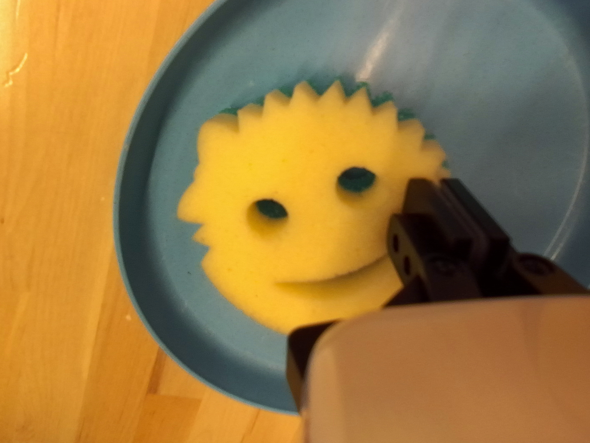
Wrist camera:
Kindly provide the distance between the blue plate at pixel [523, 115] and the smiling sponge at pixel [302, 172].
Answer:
As the crow flies, the blue plate at pixel [523, 115] to the smiling sponge at pixel [302, 172] is 125 millimeters.
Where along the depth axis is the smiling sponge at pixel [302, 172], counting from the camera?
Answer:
The estimated depth of the smiling sponge at pixel [302, 172] from the camera is 154 millimeters.
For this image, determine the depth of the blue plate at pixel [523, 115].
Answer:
The blue plate at pixel [523, 115] has a depth from the camera of 214 millimeters.
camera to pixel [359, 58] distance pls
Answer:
From where the picture was taken, pixel [359, 58] is about 186 millimeters away.
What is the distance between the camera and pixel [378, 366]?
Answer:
The z-distance from the camera to pixel [378, 366] is 71 millimeters.
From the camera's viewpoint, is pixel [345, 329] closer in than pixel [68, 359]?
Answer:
yes
